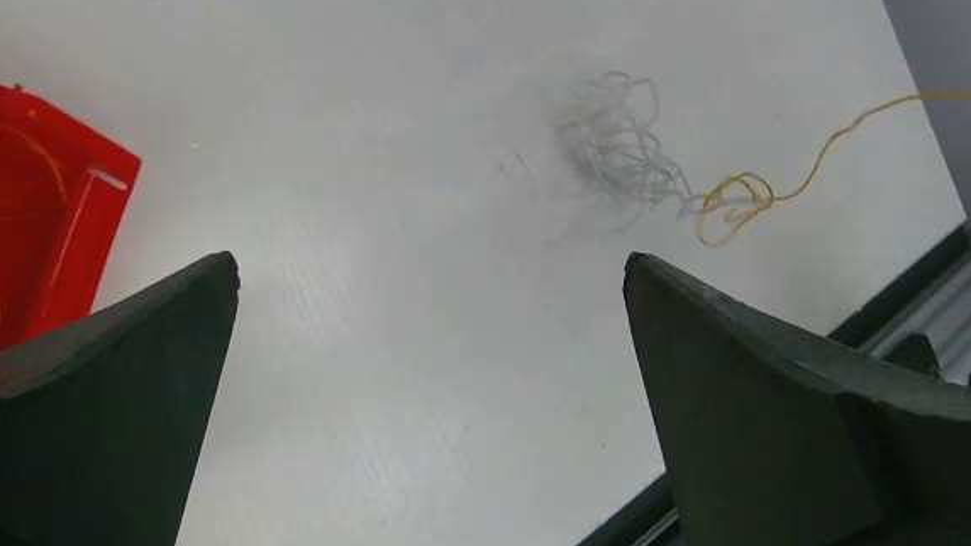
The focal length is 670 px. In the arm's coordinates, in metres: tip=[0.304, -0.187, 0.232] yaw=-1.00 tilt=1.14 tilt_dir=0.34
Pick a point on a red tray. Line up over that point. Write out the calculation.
Red tray: at (9, 194)
Spot straight below the gripper: (243, 302)
Gap right in the image ≈ -0.108 m
Gap up in the image ≈ 0.045 m
Image right, in the arm's axes = (cos(yaw), sin(yaw)) = (cos(-1.00), sin(-1.00)) = (0.540, -0.841)
Image up, in the arm's axes = (-sin(yaw), cos(yaw)) = (0.841, 0.540)
Move = gap right * image right + gap up * image up = -0.108 * (0.540, -0.841) + 0.045 * (0.841, 0.540) = (-0.020, 0.115) m
Goal = tip + move = (0.304, -0.187) + (-0.020, 0.115) = (0.284, -0.072) m
Length of the move = sqrt((-0.020)^2 + 0.115^2) = 0.117 m
Already lined up (within 0.02 m)? 0.117 >= 0.02, so no
